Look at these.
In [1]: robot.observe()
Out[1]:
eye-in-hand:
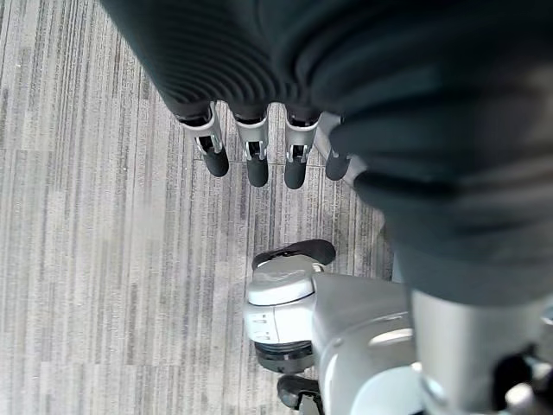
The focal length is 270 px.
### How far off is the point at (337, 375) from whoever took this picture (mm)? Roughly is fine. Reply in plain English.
The distance between the camera and the point at (337, 375) comes out to 166 mm.

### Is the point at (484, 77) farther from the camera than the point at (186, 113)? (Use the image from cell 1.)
No

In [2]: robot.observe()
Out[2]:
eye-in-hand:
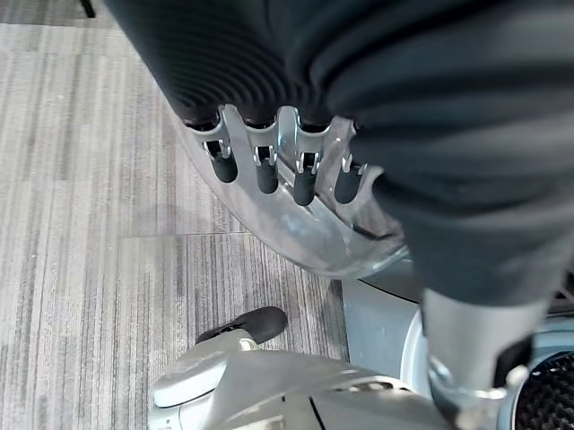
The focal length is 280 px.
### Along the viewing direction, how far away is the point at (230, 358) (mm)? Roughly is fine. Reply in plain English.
From where the picture was taken, the point at (230, 358) is about 225 mm away.

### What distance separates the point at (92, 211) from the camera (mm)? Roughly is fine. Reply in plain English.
In camera coordinates, the point at (92, 211) has a depth of 542 mm.

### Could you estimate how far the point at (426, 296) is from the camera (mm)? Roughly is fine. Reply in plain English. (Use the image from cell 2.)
From where the picture was taken, the point at (426, 296) is about 80 mm away.

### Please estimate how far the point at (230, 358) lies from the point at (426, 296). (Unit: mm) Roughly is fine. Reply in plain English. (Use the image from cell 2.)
The point at (426, 296) lies at a distance from the point at (230, 358) of about 189 mm.

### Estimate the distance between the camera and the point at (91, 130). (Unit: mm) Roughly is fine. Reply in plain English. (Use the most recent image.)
The point at (91, 130) is at a depth of 576 mm.

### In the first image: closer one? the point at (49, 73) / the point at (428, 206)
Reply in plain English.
Of the two, the point at (49, 73) and the point at (428, 206), the one nearest the camera is the point at (428, 206).

